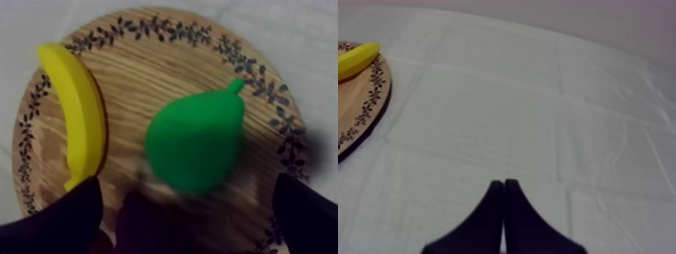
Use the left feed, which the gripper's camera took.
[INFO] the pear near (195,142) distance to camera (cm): 18
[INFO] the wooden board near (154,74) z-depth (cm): 25
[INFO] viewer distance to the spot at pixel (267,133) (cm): 21
